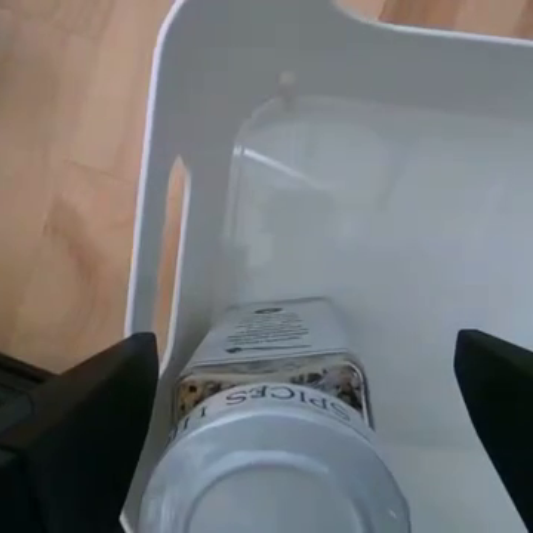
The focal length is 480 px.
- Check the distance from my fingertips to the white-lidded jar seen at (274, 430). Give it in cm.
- 3.5 cm.
